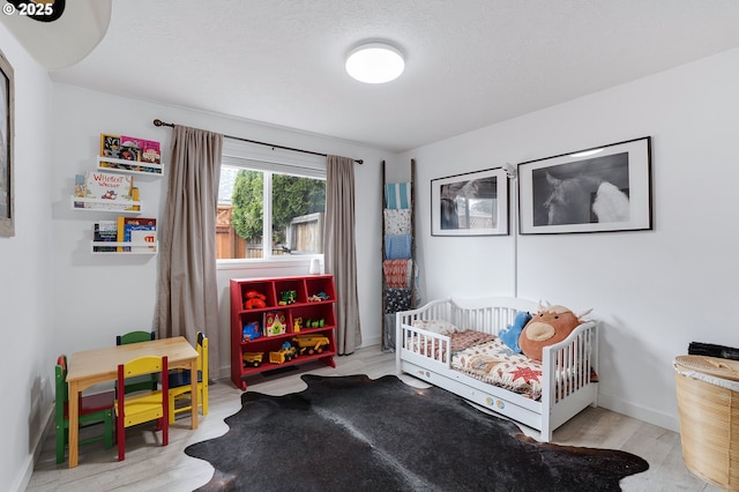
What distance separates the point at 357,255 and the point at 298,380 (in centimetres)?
161

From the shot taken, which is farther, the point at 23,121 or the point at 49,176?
the point at 49,176

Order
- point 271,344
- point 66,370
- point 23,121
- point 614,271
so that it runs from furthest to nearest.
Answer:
point 271,344 > point 614,271 > point 66,370 > point 23,121

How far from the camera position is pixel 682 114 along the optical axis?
8.00 ft

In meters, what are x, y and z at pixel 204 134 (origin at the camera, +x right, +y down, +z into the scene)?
(-1.50, -1.01, 3.21)

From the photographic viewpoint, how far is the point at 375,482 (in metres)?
1.93

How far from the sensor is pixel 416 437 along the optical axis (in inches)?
93.4

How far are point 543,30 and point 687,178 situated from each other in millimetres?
1478

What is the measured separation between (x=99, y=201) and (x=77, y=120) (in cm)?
68

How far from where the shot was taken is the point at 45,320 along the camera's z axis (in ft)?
8.21

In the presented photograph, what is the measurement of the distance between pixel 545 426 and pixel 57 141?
405 centimetres

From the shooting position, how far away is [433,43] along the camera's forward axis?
2141 millimetres

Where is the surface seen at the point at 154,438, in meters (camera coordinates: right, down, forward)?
(-1.44, 1.28, 2.35)

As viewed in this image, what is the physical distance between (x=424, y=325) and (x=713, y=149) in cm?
254

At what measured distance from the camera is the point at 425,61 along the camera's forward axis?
7.74 feet

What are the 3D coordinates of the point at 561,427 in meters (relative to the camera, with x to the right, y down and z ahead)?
(1.36, 1.28, 2.48)

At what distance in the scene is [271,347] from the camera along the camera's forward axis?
366 centimetres

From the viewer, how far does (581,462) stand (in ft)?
6.82

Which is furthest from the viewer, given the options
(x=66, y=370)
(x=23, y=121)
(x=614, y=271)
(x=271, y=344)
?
(x=271, y=344)

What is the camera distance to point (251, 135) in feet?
11.6

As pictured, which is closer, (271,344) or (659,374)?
(659,374)

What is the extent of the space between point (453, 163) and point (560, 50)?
1871 mm
